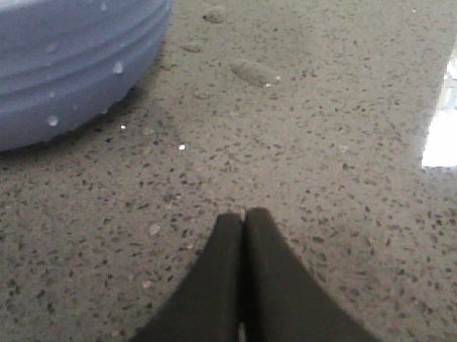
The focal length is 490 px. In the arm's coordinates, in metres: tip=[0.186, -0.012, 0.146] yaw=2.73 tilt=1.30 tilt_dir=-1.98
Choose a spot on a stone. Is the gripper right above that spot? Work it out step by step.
Stone: pixel (255, 72)
Where the gripper would land: (253, 320)
Gap right in the picture ≈ 0.006 m
Gap up in the picture ≈ 0.125 m
Picture right, in the arm's axes = (cos(yaw), sin(yaw)) = (cos(2.73), sin(2.73)) = (-0.916, 0.400)
Picture up, in the arm's axes = (-sin(yaw), cos(yaw)) = (-0.400, -0.916)
Move = gap right · picture right + gap up · picture up = 0.006 · (-0.916, 0.400) + 0.125 · (-0.400, -0.916) = (-0.055, -0.112) m
Goal = tip + move = (0.186, -0.012) + (-0.055, -0.112) = (0.131, -0.124) m
Distance to move = √((-0.055)² + (-0.112)²) = 0.125 m
Lined up (within 0.02 m)? 0.125 ≥ 0.02, so no
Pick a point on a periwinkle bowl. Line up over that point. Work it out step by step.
Periwinkle bowl: pixel (29, 14)
Where the gripper would land: (253, 320)
Gap right in the picture ≈ -0.052 m
Gap up in the picture ≈ 0.039 m
Picture right, in the arm's axes = (cos(yaw), sin(yaw)) = (cos(2.73), sin(2.73)) = (-0.916, 0.400)
Picture up, in the arm's axes = (-sin(yaw), cos(yaw)) = (-0.400, -0.916)
Move = gap right · picture right + gap up · picture up = -0.052 · (-0.916, 0.400) + 0.039 · (-0.400, -0.916) = (0.032, -0.057) m
Goal = tip + move = (0.186, -0.012) + (0.032, -0.057) = (0.218, -0.069) m
Distance to move = √(0.032² + (-0.057)²) = 0.065 m
Lined up already (within 0.02 m)? 0.065 ≥ 0.02, so no
